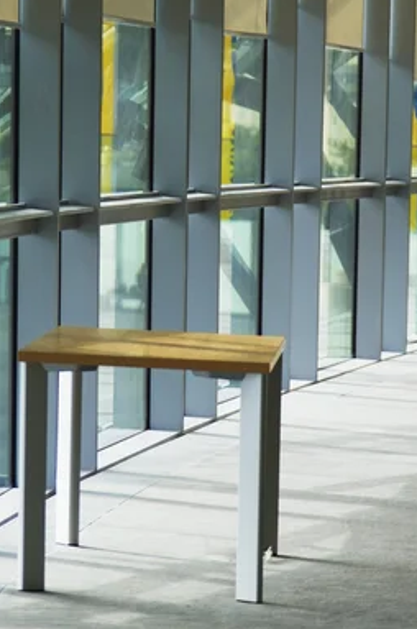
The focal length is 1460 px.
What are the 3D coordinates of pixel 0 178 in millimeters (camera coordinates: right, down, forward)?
(-1058, -694, 7386)

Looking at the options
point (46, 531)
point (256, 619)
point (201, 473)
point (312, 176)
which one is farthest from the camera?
point (312, 176)

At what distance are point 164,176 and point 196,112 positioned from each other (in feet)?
2.35

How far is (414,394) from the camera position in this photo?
10.8 m

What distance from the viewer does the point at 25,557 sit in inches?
232

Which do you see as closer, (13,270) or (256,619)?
(256,619)

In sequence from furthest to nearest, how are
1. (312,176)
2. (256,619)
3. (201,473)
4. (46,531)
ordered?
(312,176) > (201,473) > (46,531) > (256,619)

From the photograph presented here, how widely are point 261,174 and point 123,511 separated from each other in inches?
165

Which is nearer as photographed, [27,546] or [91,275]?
[27,546]

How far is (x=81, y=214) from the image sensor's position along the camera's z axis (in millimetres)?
7809

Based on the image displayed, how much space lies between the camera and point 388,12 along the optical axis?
1220 cm

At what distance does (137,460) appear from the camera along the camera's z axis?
27.4 feet

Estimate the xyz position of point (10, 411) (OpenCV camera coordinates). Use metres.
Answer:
(-1.02, 0.50, 7.49)

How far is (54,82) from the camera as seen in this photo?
7.24 metres

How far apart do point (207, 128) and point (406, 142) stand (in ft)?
12.0

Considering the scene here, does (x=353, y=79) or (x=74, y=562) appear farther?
(x=353, y=79)

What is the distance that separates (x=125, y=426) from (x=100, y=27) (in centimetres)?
256

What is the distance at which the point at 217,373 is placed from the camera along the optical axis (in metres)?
5.88

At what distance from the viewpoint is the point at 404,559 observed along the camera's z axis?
21.7 ft

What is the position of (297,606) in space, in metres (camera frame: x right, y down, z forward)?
(0.36, 1.16, 5.89)

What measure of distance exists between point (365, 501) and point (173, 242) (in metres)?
2.26

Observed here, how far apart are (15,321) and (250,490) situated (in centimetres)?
213

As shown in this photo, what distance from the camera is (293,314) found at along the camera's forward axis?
37.4ft
